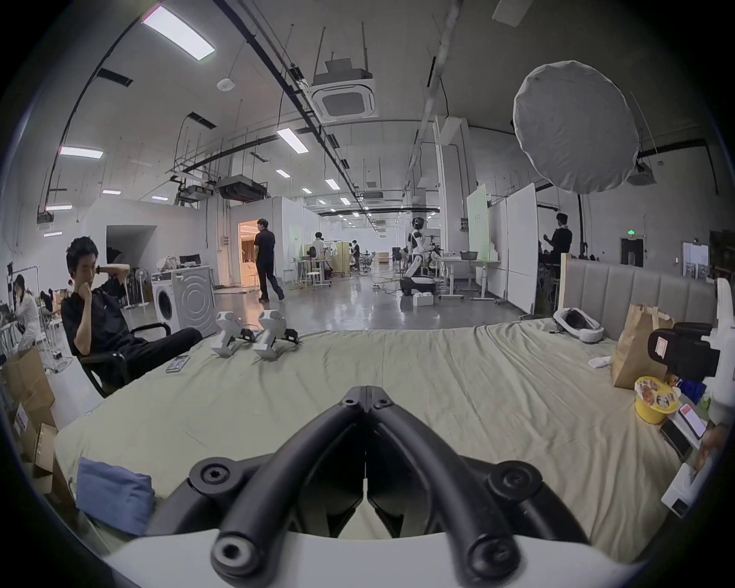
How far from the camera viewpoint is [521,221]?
249.9 cm

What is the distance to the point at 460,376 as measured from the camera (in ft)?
1.94

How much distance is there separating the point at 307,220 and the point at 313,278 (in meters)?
2.94

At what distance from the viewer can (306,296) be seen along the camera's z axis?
477.2 cm

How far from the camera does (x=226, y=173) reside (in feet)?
17.17

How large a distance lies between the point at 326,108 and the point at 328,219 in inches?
182.08

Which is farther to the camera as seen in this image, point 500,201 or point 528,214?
point 500,201

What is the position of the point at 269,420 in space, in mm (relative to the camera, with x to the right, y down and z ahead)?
(-230, 295, 422)

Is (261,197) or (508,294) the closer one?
(508,294)

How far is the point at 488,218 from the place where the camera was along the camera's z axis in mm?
3424

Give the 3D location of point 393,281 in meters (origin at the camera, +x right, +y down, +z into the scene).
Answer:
(0.676, -0.366, 5.645)

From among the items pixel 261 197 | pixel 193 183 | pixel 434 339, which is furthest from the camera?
pixel 261 197

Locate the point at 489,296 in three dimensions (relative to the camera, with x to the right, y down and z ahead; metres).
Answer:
(2.340, 0.025, 3.764)

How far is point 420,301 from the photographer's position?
3.48 metres

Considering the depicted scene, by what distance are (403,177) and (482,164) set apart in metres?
2.77

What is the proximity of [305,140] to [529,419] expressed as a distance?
21.521ft

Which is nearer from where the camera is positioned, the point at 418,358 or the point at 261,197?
the point at 418,358

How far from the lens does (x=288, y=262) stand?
6786mm

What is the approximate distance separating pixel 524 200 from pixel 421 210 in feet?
15.09

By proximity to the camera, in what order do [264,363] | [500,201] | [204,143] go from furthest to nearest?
[204,143] → [500,201] → [264,363]

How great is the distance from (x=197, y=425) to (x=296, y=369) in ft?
1.24

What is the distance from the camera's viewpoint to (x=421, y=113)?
4301mm

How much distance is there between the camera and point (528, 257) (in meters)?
2.41
